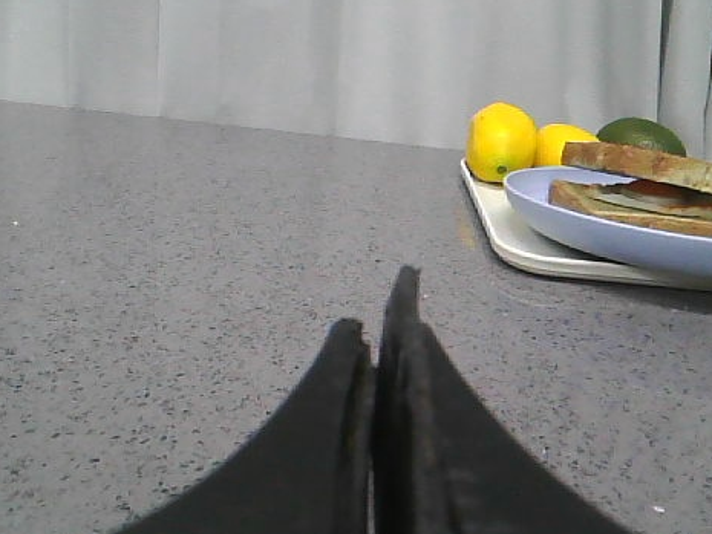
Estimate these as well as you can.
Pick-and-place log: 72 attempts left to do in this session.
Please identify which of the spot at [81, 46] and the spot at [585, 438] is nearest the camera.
the spot at [585, 438]
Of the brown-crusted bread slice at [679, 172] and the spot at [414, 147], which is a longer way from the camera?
the spot at [414, 147]
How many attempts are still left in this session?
There are 72 attempts left in this session.
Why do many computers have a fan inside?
The fan moves air over hot parts such as the processor to keep them from overheating.
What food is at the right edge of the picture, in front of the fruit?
A sandwich
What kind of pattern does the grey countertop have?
Fine speckles
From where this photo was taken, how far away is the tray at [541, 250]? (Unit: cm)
roughly 49.6 cm
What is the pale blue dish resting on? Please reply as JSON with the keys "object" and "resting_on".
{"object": "pale blue dish", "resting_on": "white tray"}
